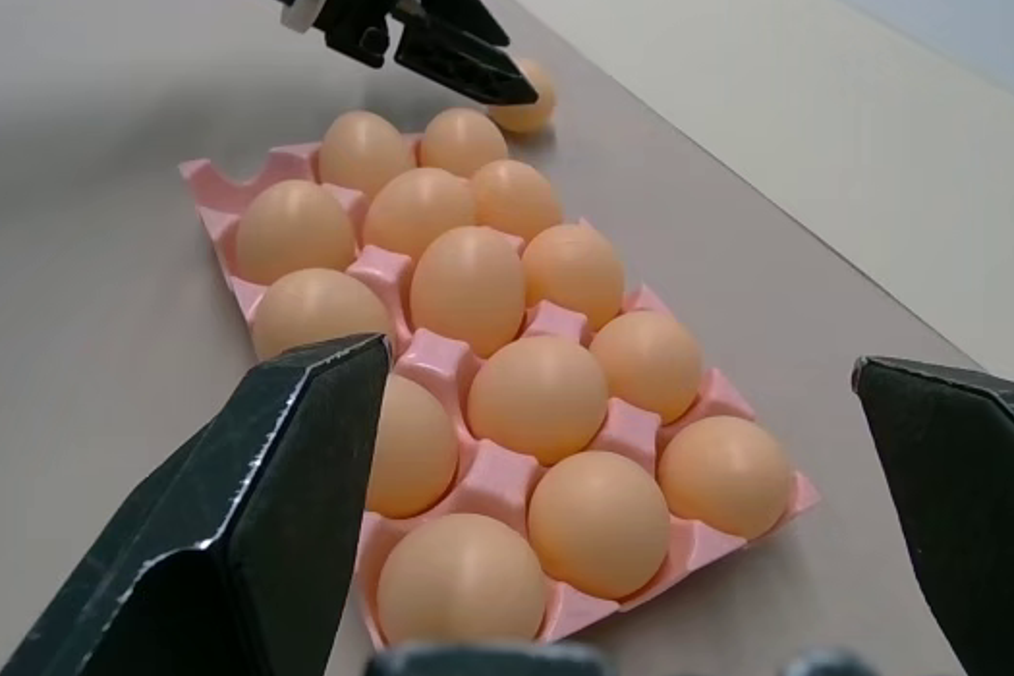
teleop here, will the egg located at (601, 524) fit between the pads at 5.1 centimetres open? yep
